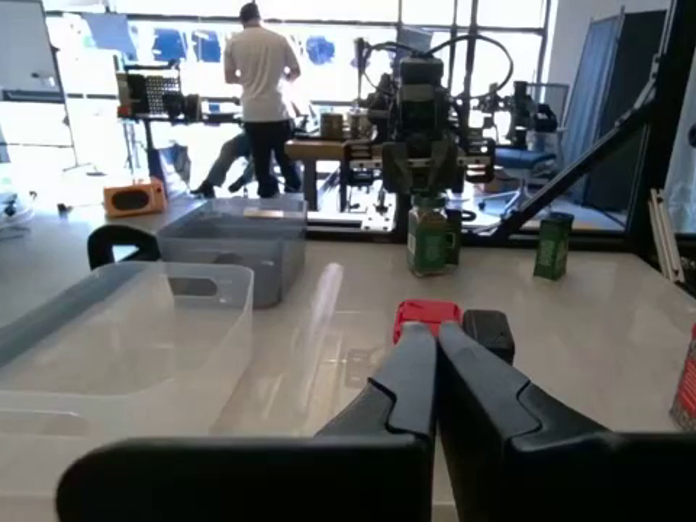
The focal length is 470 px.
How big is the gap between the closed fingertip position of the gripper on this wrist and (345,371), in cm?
27.3

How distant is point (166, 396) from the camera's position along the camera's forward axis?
0.292 m

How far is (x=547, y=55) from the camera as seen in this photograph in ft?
9.842

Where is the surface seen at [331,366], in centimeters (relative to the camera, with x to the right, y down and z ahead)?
(-1.3, 8.5, 38.1)

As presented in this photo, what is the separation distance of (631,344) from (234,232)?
46.8 centimetres

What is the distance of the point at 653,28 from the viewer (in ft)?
7.416

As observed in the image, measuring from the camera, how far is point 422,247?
23.74 inches

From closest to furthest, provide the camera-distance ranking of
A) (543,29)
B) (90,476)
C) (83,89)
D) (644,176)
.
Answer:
(90,476) → (644,176) → (543,29) → (83,89)

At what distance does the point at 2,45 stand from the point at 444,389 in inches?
165.21

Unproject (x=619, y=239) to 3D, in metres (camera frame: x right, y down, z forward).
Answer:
(0.421, -0.033, 0.693)

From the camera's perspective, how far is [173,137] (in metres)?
3.265

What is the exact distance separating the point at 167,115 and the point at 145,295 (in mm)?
2942

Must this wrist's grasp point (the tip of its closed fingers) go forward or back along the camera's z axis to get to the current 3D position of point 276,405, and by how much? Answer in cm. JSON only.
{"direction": "forward", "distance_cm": 23.0}

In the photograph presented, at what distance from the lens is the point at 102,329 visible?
44.1cm

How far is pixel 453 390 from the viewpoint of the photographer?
79mm

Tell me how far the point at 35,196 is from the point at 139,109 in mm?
1058

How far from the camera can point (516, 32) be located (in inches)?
117.76

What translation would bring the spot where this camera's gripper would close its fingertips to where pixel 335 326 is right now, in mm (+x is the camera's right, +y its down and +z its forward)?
(-30, 40, 328)

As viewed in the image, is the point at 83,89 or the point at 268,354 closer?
the point at 268,354

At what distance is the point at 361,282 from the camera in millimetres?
532

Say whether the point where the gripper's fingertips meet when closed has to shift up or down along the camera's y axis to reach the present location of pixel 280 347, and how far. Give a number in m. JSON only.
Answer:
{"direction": "down", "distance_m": 0.053}

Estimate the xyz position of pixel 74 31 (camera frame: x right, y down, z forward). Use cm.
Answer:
(-178.2, -150.7, 323.6)

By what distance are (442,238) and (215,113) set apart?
2.902 m

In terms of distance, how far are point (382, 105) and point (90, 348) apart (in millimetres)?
382

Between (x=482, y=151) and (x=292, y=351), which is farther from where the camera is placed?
(x=482, y=151)

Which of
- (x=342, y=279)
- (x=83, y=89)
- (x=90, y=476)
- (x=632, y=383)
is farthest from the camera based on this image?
(x=83, y=89)

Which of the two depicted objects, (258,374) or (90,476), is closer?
(90,476)
